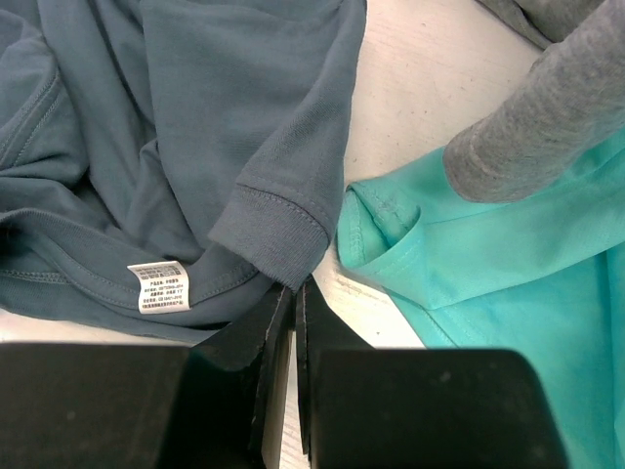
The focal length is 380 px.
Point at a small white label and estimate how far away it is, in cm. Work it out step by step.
Location: (163, 280)
Opposite edges: (157, 263), (162, 313)
Span in pixels = √((162 − 157)² + (313 − 263)²) = 50 px
True span ≈ 2.5 cm
Depth = focal length × true span ÷ span in pixels = 380 × 2.5 ÷ 50 = 19.0 cm
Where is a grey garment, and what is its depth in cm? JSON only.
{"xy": [567, 106], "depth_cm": 10.6}
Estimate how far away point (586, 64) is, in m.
0.098
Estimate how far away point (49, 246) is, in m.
0.196
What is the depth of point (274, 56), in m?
0.199
